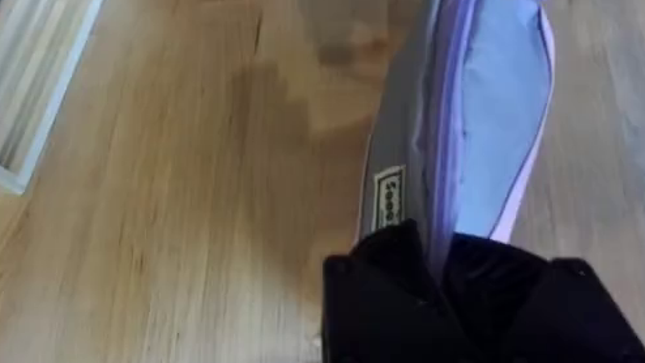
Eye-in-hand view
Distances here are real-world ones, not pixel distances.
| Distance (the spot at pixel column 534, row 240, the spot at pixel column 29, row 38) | 35.2 cm. |
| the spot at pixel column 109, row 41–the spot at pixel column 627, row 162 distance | 35.4 cm. |
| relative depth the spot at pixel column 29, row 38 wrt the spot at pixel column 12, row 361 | 6.5 cm. |
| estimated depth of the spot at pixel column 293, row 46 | 33.6 cm. |
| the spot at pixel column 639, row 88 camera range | 29.8 cm. |
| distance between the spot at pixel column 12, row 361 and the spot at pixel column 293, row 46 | 26.2 cm. |
